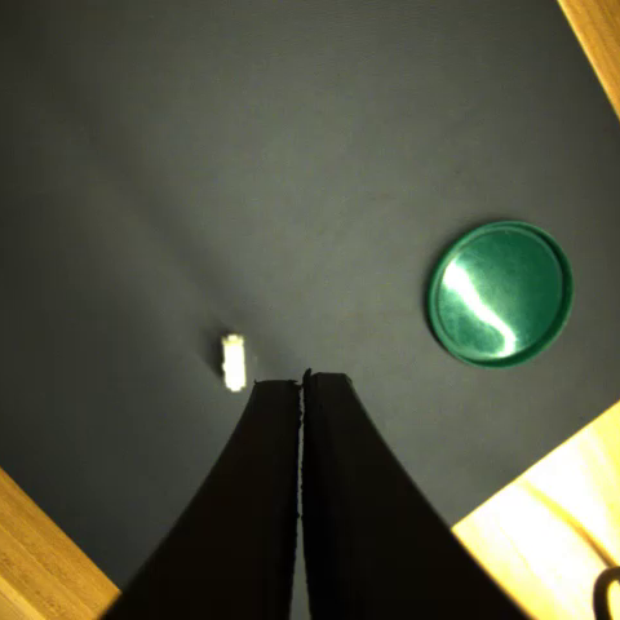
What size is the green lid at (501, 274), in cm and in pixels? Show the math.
Real size: about 7.2 cm
Opposite edges: (501, 222), (501, 366)
Size in pixels = 366 - 222 = 144 px
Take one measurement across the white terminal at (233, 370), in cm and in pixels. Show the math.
Real size: about 2.7 cm
Opposite edges: (231, 333), (235, 391)
Size in pixels = sqrt((235 - 231)^2 + (391 - 333)^2) = 58 px
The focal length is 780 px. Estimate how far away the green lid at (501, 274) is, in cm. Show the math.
Depth = focal length * real size / size in pixels = 780 * 7.2 / 144 = 39.0 cm
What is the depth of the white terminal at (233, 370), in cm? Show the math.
Depth = focal length * real size / size in pixels = 780 * 2.7 / 58 = 36.3 cm
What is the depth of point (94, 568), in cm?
38.1
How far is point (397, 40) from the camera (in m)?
0.36
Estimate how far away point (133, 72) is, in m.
0.35
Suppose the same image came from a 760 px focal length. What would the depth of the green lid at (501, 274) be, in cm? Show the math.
Depth = focal length * real size / size in pixels = 760 * 7.2 / 144 = 38.0 cm
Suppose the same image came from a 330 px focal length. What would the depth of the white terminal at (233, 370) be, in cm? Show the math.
Depth = focal length * real size / size in pixels = 330 * 2.7 / 58 = 15.4 cm
